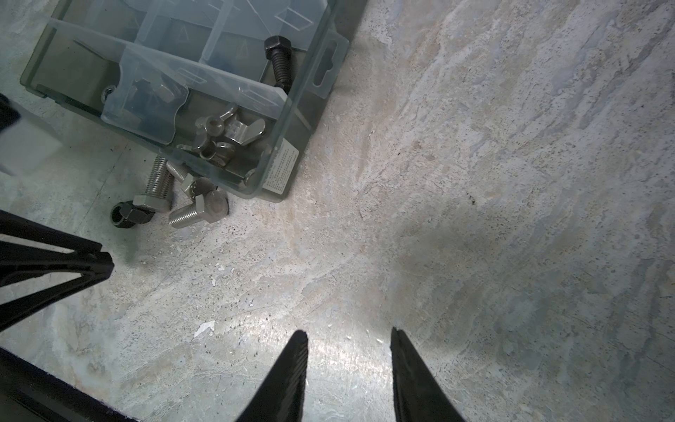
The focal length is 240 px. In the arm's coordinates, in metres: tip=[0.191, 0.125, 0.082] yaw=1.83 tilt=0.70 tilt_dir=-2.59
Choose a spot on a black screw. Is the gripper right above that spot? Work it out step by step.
Black screw: pixel (277, 44)
Going straight down, the gripper lands at: (369, 305)
Offset right in the image ~ -0.067 m
Offset up in the image ~ 0.193 m
Image right, in the arm's axes = (cos(yaw), sin(yaw)) = (cos(1.83), sin(1.83)) = (-0.256, 0.967)
Image up, in the arm's axes = (-sin(yaw), cos(yaw)) = (-0.967, -0.256)
Move = offset right * image right + offset up * image up = -0.067 * (-0.256, 0.967) + 0.193 * (-0.967, -0.256) = (-0.169, -0.114) m
Target = tip + move = (0.191, 0.125) + (-0.169, -0.114) = (0.022, 0.011) m
Length of the move = sqrt((-0.169)**2 + (-0.114)**2) = 0.204 m
Lined up (within 0.02 m)? 0.204 >= 0.02, so no
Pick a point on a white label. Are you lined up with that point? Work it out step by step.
White label: pixel (284, 160)
Going straight down, the gripper lands at: (369, 305)
Offset right in the image ~ -0.054 m
Offset up in the image ~ 0.096 m
Image right, in the arm's axes = (cos(yaw), sin(yaw)) = (cos(1.83), sin(1.83)) = (-0.256, 0.967)
Image up, in the arm's axes = (-sin(yaw), cos(yaw)) = (-0.967, -0.256)
Move = offset right * image right + offset up * image up = -0.054 * (-0.256, 0.967) + 0.096 * (-0.967, -0.256) = (-0.079, -0.077) m
Target = tip + move = (0.191, 0.125) + (-0.079, -0.077) = (0.112, 0.048) m
Length of the move = sqrt((-0.079)**2 + (-0.077)**2) = 0.110 m
Lined up (within 0.02 m)? 0.110 >= 0.02, so no
